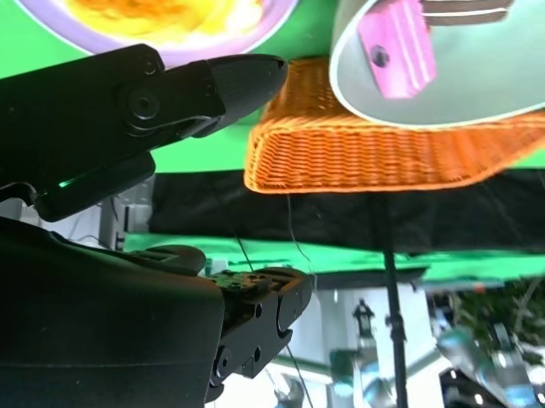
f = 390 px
### To put the basket at pixel (309, 146) where the cake cube at pixel (393, 30) is, should it go right or left in the photo?
right

### Is the cake cube at pixel (393, 30) farther from the camera or closer to it than the basket at pixel (309, 146)?
closer

### Which vertical direction in the frame gets the basket at pixel (309, 146) over to the cake cube at pixel (393, 30)?
up

